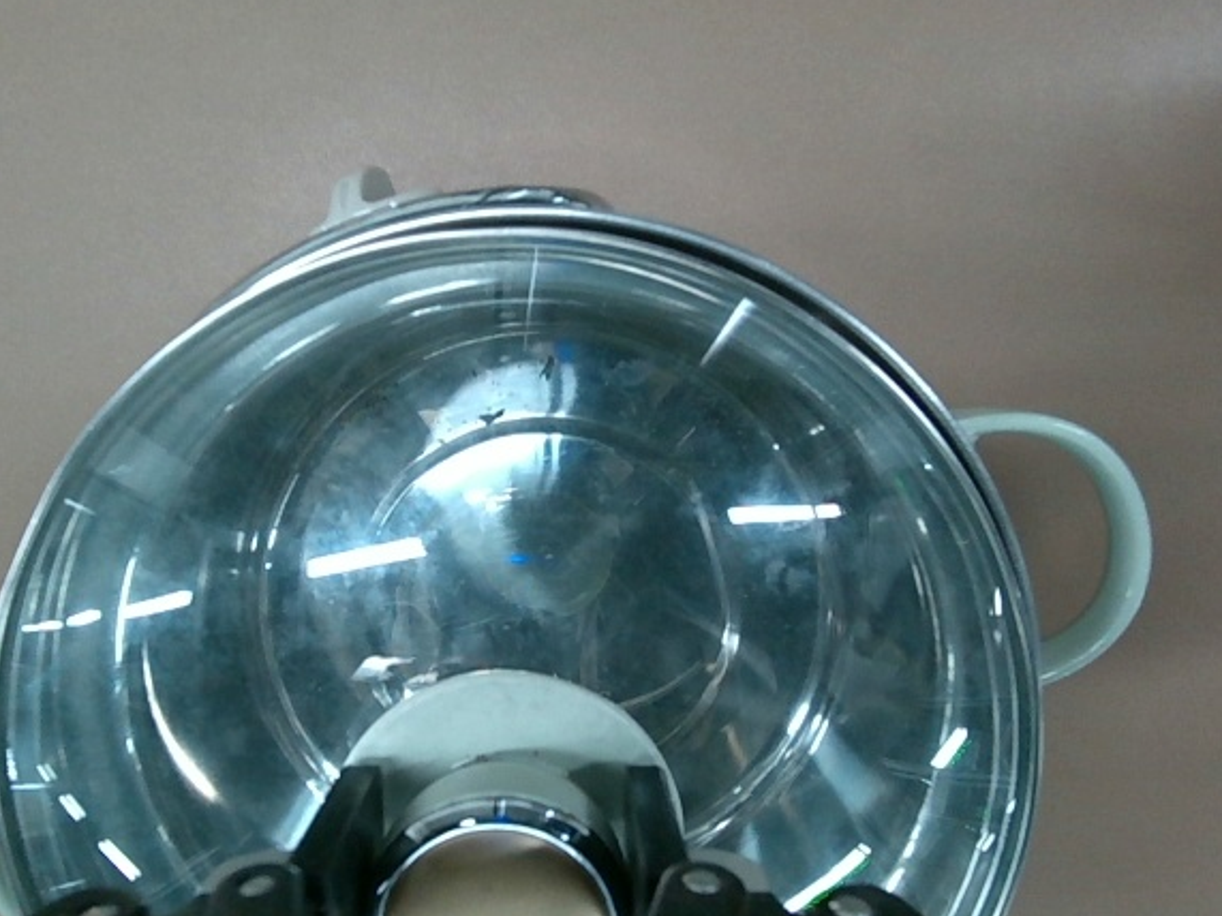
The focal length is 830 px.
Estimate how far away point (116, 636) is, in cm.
20.0
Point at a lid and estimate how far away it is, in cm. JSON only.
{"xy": [568, 444], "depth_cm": 20.9}
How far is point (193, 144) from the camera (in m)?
0.296
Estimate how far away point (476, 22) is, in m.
0.286
